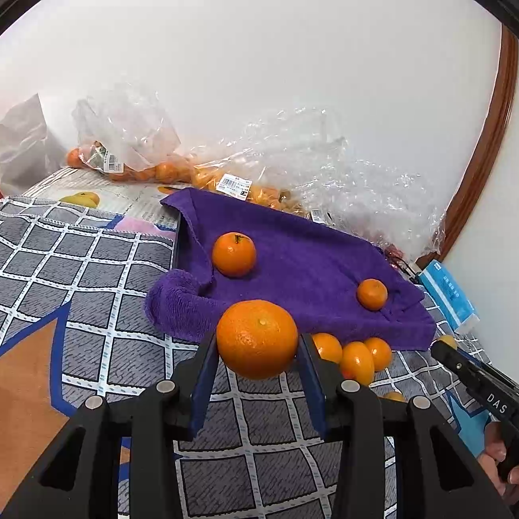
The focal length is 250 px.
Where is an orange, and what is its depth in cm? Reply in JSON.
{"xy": [257, 338], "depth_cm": 10.4}
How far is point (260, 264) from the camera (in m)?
0.28
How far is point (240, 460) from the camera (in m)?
0.11
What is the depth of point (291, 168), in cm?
42.3
